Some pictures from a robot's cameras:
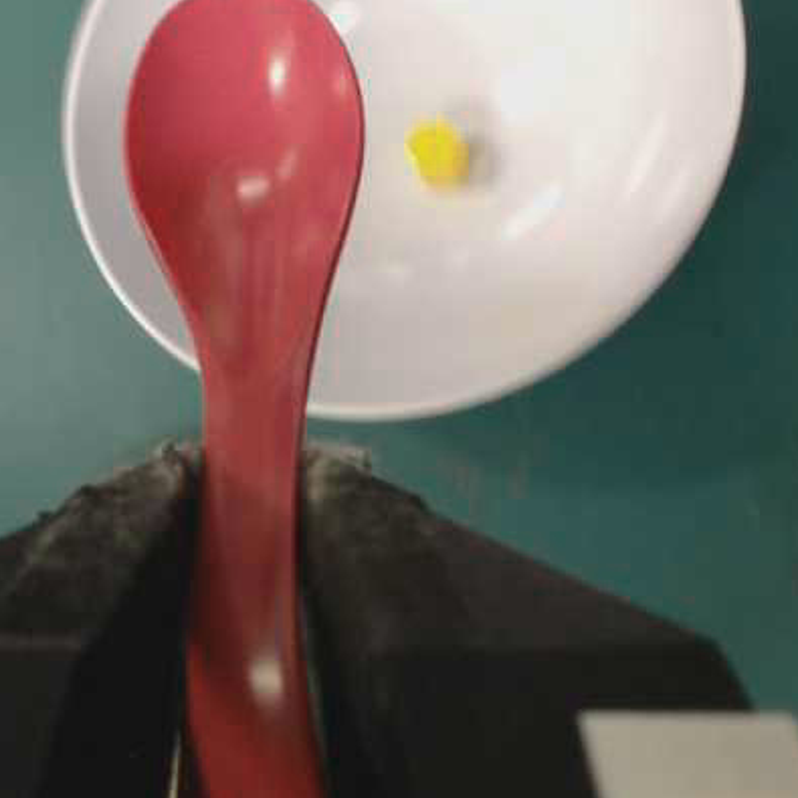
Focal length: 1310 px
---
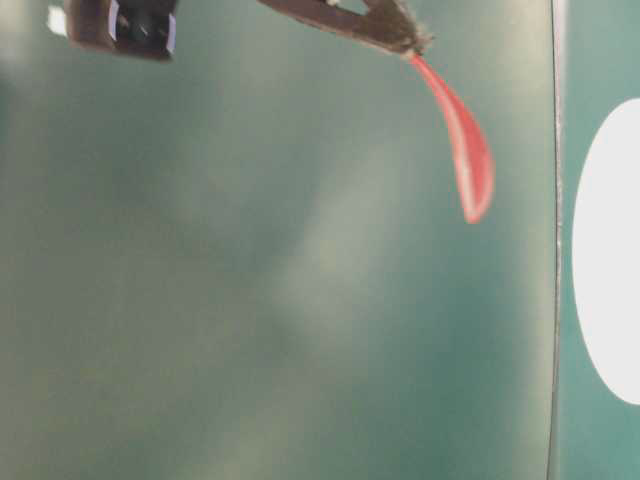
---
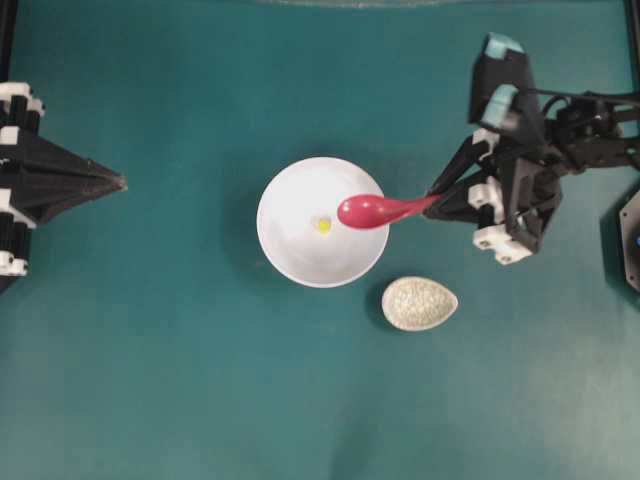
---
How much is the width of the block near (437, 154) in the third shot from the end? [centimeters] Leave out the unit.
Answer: 1.3
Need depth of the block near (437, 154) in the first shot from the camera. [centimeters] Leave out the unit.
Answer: 32.6
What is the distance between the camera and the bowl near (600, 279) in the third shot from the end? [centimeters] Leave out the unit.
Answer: 29.2
